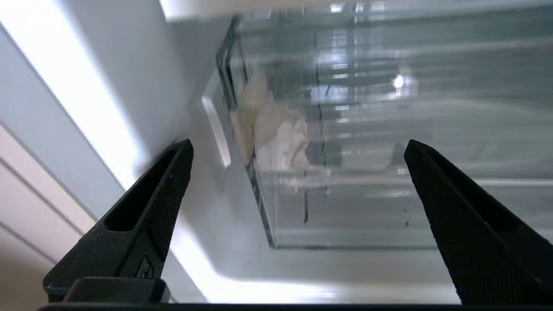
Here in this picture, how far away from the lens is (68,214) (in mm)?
196

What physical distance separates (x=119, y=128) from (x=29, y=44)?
0.120 feet

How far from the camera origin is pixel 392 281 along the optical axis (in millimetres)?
177

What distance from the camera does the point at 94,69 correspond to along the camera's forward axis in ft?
0.315

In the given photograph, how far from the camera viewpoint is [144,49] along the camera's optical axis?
113 mm

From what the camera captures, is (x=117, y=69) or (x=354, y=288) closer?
(x=117, y=69)

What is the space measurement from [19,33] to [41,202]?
0.144 metres

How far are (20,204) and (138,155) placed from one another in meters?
0.149

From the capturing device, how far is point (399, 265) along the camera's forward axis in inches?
7.24

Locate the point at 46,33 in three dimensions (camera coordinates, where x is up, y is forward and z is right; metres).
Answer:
(0.039, 0.089, -0.073)

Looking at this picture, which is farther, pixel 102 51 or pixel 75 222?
pixel 75 222

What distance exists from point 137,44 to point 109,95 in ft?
0.081

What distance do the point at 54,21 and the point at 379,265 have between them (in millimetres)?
207

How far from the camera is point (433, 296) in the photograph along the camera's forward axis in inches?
6.67

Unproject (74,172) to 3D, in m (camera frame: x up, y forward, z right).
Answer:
(-0.008, 0.123, -0.089)

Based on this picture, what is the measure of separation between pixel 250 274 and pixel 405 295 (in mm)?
100

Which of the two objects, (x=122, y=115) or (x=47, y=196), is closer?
(x=122, y=115)

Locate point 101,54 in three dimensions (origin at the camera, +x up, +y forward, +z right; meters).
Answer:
(0.035, 0.097, -0.061)

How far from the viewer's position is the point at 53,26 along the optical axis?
87mm

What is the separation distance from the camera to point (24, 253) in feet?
0.816

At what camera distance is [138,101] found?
0.372 ft
